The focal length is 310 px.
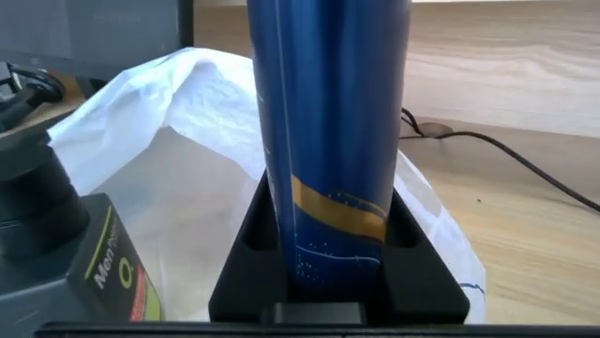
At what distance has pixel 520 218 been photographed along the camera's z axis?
0.836 ft

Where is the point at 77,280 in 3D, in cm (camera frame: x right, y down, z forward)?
(-7.9, 4.0, 11.0)

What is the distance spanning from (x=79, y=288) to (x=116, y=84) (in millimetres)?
111

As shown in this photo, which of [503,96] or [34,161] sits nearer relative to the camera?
[34,161]

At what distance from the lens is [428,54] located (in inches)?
14.99

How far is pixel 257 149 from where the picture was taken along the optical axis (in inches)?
6.91

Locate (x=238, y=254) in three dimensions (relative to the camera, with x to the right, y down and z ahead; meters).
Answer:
(-0.015, 0.021, 0.077)

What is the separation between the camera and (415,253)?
0.076 meters

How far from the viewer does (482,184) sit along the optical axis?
29.6 centimetres

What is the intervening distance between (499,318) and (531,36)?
31.0cm

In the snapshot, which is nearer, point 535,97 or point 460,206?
point 460,206

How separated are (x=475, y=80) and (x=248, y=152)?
0.336 meters

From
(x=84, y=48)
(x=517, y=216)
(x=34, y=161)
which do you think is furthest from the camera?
(x=84, y=48)

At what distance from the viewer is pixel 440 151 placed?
35.0 cm

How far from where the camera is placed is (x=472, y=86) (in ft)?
1.255

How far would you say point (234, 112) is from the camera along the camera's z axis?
175mm

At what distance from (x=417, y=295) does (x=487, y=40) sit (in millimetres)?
387

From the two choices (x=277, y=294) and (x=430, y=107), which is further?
(x=430, y=107)

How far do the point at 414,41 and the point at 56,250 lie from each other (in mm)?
403

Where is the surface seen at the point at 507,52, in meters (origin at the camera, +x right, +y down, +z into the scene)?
(0.243, -0.136, 0.348)

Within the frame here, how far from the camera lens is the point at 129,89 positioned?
0.572ft

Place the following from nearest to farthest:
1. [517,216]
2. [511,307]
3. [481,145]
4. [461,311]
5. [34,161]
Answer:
[461,311] → [34,161] → [511,307] → [517,216] → [481,145]

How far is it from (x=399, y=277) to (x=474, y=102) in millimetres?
399
